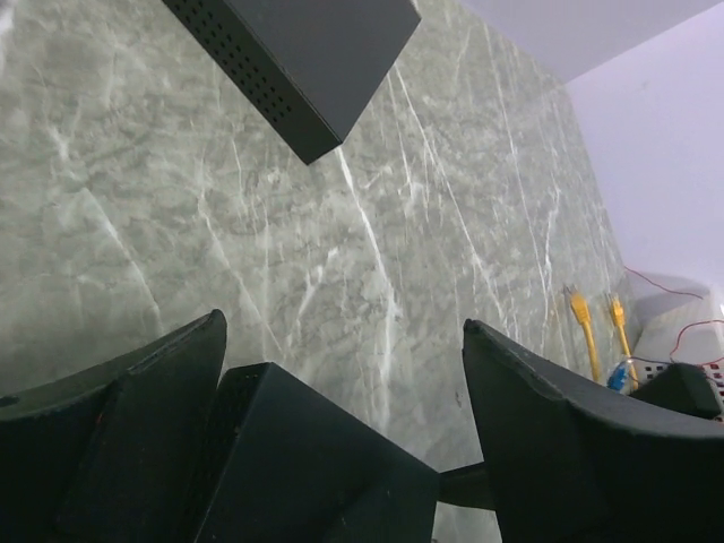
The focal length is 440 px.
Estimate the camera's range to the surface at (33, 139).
12.7 cm
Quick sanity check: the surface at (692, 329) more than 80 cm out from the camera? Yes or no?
no
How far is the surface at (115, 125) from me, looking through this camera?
14.7 cm
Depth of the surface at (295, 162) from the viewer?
20.6 cm
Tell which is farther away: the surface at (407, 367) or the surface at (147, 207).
the surface at (407, 367)
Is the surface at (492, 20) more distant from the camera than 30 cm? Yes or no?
yes
